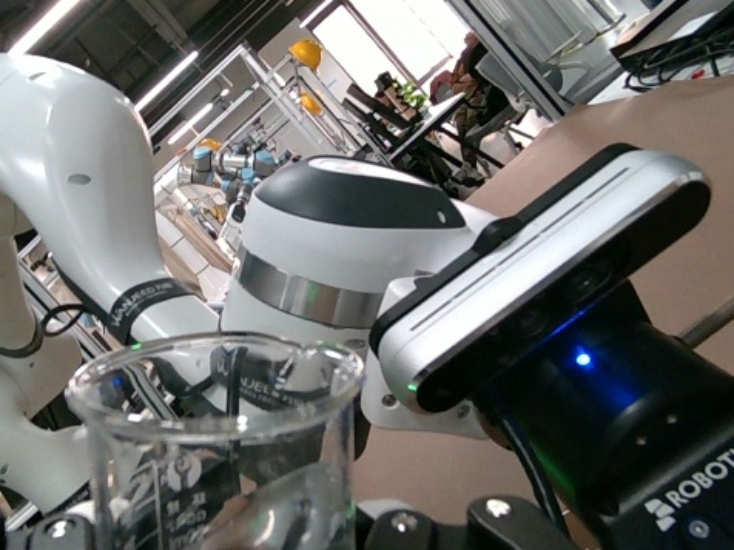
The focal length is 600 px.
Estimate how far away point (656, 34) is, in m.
1.121
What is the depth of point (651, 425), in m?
0.155
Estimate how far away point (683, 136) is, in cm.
76.4
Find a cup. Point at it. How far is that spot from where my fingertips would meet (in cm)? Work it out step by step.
Where the fingertips would meet: at (249, 466), depth ≈ 16.4 cm
Cup: at (221, 432), depth ≈ 9.2 cm
Forward = object depth − fingertip depth = 9.2 − 16.4 = -7.2 cm
Right of the fingertips ≈ 0.0 cm
Down from the fingertips ≈ -3.1 cm
Straight-line distance = √(forward² + right² + down²) = √((-7.2)² + 0.0² + (-3.1)²) = 7.8 cm
